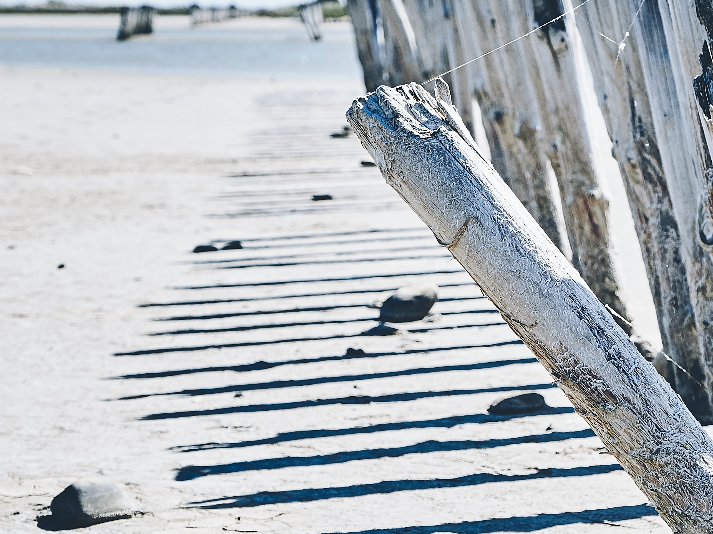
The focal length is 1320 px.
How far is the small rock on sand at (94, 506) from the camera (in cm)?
499.2
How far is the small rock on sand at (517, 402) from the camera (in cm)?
644.1
